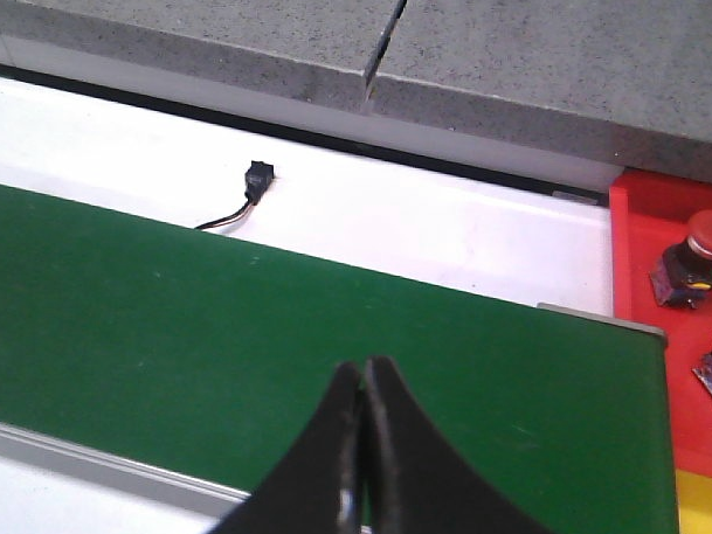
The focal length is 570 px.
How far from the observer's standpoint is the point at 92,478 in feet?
1.120

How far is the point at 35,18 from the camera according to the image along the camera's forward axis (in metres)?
0.502

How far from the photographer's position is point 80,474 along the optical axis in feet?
1.126

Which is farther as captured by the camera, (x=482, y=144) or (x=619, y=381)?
(x=482, y=144)

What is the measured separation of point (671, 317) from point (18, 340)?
0.438m

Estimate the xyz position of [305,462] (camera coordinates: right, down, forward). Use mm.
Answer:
(-7, 26, 77)

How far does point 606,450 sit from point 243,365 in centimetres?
19.9

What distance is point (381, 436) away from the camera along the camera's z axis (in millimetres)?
84

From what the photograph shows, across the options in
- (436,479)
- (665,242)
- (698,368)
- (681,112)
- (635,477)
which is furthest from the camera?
(665,242)

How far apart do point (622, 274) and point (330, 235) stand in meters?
0.224

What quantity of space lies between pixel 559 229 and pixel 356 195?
0.176m

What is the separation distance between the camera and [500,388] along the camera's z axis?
1.063ft

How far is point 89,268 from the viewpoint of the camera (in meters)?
0.359

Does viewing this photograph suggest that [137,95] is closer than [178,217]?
No

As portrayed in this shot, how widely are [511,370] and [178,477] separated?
0.186 m

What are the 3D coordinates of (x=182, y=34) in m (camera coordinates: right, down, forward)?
(-0.143, -0.193, 0.475)

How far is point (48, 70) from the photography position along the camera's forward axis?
1.858 ft

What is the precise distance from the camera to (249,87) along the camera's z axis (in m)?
0.498

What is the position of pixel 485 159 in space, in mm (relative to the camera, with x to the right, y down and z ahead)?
(115, -96, 509)

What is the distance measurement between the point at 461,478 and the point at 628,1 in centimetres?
60.1

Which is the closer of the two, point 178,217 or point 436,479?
point 436,479

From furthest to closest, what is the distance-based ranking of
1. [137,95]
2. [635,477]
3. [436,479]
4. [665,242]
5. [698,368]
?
[137,95] → [665,242] → [698,368] → [635,477] → [436,479]

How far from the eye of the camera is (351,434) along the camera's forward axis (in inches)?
3.36
